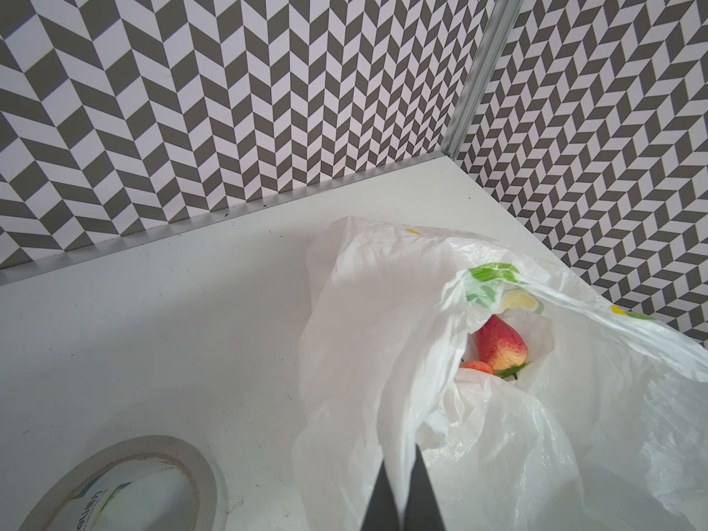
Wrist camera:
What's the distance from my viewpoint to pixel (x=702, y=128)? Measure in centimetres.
36.3 cm.
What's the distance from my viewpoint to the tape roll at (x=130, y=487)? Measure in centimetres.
24.1 cm.
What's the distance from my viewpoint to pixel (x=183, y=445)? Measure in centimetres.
22.2 cm.
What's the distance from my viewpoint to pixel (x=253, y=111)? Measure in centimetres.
37.7 cm.
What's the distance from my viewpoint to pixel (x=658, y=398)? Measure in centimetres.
16.5 cm.
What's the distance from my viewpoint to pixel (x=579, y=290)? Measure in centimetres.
20.6 cm.
